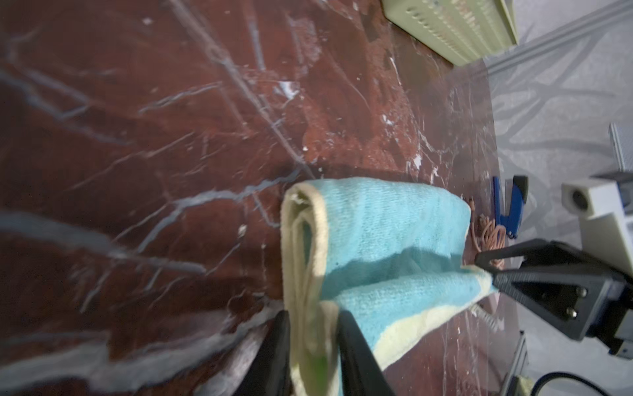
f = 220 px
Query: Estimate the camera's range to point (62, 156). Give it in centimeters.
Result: 6.6
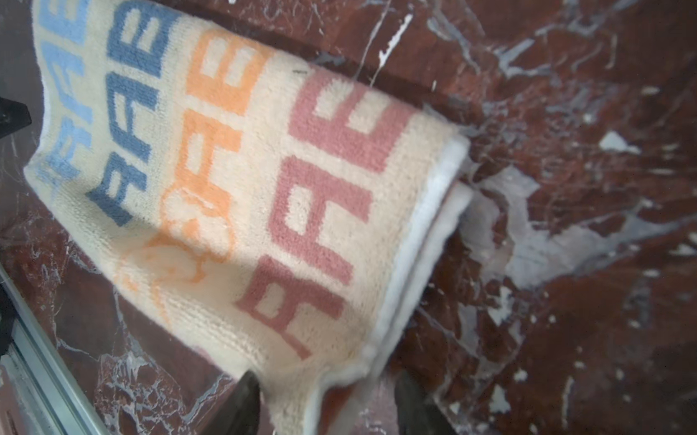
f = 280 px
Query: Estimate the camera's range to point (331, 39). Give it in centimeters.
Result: 12.5
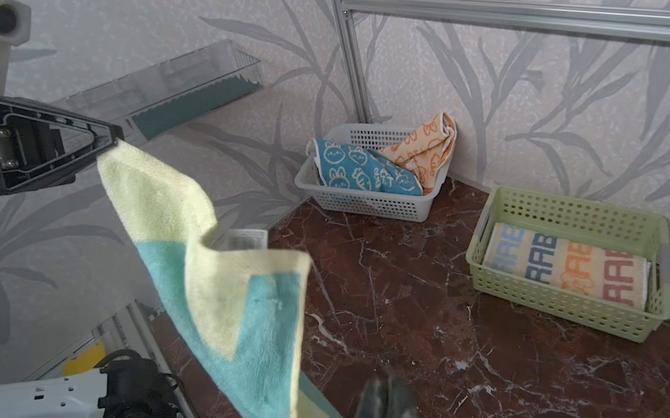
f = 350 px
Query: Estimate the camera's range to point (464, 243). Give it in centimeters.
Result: 71.7
